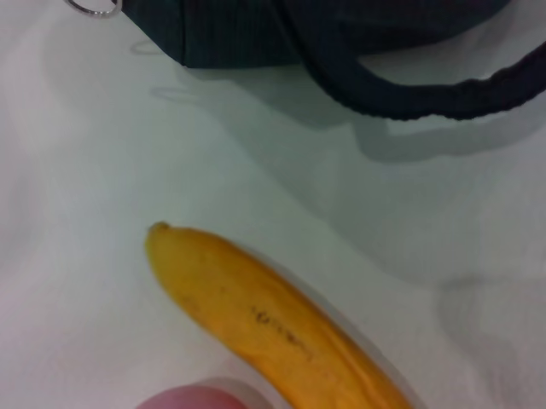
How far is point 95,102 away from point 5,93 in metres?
0.060

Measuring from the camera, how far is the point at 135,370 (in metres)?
0.244

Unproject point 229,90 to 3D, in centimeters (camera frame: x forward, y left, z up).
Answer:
(29.9, 2.8, 6.7)

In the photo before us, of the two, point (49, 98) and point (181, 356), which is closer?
point (181, 356)

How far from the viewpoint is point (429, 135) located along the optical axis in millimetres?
266

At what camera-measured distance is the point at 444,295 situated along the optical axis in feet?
0.764

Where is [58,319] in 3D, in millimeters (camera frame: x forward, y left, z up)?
(258, 109, -57)

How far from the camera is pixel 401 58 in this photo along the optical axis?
281 mm

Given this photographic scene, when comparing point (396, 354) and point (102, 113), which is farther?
point (102, 113)

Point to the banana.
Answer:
(273,324)

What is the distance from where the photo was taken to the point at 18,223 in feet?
0.931

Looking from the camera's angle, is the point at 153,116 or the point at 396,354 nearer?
the point at 396,354

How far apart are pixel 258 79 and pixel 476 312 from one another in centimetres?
17.0

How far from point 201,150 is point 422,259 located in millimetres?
134

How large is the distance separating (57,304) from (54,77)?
149 mm

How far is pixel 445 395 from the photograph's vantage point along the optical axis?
217 mm

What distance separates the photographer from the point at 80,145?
0.304 metres

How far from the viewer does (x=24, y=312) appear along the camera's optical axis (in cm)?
26.2
